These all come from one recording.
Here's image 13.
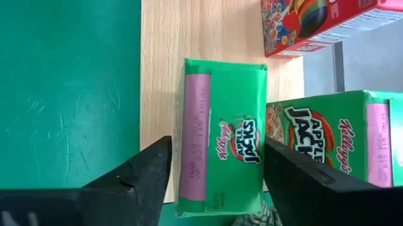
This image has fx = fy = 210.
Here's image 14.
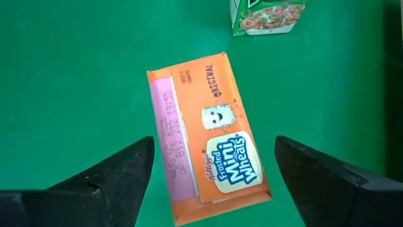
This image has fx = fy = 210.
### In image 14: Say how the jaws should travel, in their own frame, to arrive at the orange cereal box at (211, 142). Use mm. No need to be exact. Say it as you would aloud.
Six millimetres left / thirteen millimetres up / eighteen millimetres back.

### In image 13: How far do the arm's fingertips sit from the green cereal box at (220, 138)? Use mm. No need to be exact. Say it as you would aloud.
Twenty-six millimetres.

